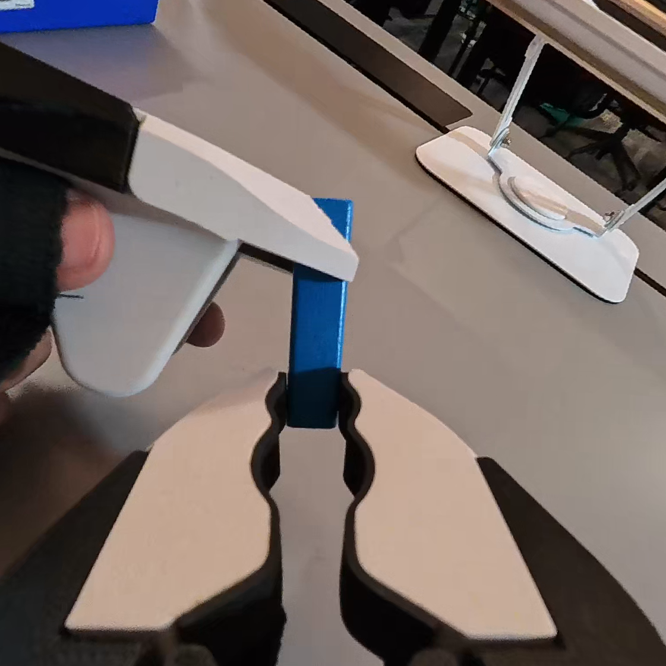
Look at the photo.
i need the depth for the surface at (95, 622)
[cm] No need to be exact. Format: JSON -> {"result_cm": 6}
i need the depth for the surface at (632, 79)
[cm] No need to be exact. Format: JSON -> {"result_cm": 35}
i need the depth for the surface at (433, 520)
[cm] No need to be exact. Format: JSON -> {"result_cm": 8}
i need the depth for the surface at (659, 426)
[cm] No need to be exact. Format: JSON -> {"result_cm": 33}
i need the depth for the surface at (22, 113)
[cm] No need to be exact. Format: JSON -> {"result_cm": 9}
i need the depth for the surface at (99, 0)
[cm] No need to be exact. Format: JSON -> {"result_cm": 37}
Work out how far the surface at (288, 71) is from the camera's viewpoint. [cm] No need to be exact. Format: JSON -> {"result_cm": 48}
What distance is there between the surface at (99, 0) and the surface at (632, 79) in cm? No need to be exact. Format: JSON -> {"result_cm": 37}
